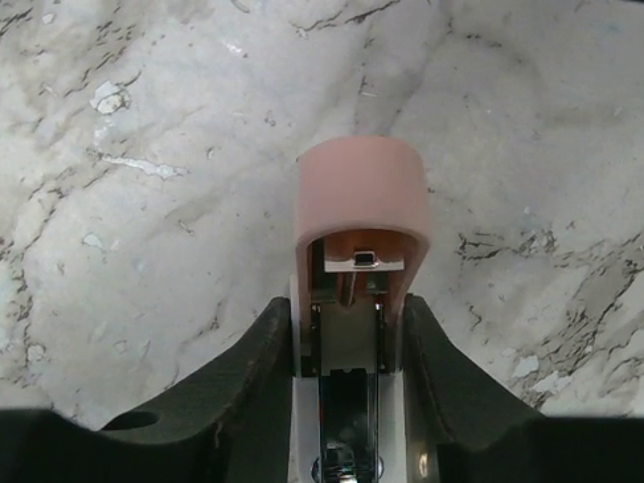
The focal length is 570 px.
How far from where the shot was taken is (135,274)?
15.1 centimetres

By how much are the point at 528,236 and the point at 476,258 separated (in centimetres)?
1.6

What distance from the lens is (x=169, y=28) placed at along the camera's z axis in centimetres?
13.9

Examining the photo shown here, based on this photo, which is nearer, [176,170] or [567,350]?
[176,170]

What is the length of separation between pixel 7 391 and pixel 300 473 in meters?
0.080

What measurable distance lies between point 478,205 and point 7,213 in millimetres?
119

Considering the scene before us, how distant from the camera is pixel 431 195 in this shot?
0.153 metres

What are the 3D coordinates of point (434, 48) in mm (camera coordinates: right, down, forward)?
(29, -50, 144)

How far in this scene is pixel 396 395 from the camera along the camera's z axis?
0.154 meters

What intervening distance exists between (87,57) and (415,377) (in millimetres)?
105

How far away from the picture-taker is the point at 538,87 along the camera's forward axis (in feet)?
0.488

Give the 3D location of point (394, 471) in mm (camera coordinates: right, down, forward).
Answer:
(22, 69, 170)

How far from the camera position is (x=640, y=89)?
151mm

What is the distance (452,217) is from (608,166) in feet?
0.157

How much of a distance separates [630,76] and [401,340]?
0.097 meters

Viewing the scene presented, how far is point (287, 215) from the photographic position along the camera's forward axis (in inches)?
5.94

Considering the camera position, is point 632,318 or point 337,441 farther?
point 632,318

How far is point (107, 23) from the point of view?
137mm

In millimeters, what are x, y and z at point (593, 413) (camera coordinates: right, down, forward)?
(85, 54, 172)

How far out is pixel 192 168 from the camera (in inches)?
5.76
